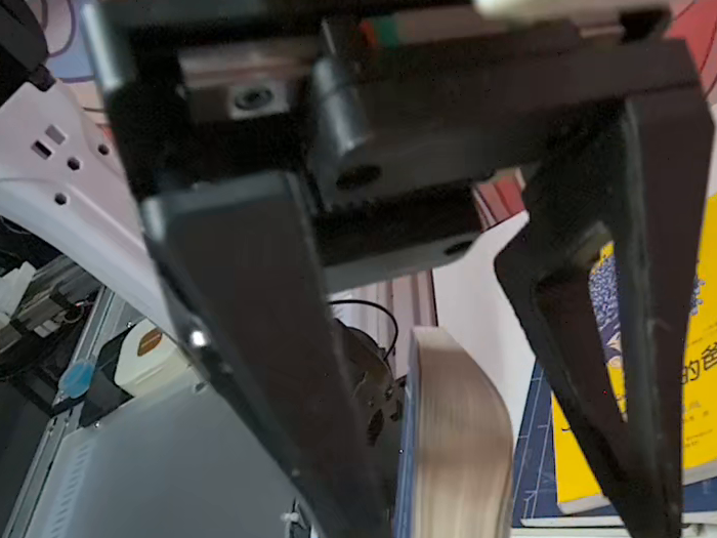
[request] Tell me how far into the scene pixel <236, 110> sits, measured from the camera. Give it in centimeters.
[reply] Roughly 12.4 cm.
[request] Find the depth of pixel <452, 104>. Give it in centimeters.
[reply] Looks like 12.3 cm.
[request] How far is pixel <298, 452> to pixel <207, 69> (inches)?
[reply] Estimated: 2.3 in.
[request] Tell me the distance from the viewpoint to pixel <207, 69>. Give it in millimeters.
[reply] 119 mm from the camera.
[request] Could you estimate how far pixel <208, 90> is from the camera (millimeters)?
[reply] 120 mm.
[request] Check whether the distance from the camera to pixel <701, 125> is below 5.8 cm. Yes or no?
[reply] No
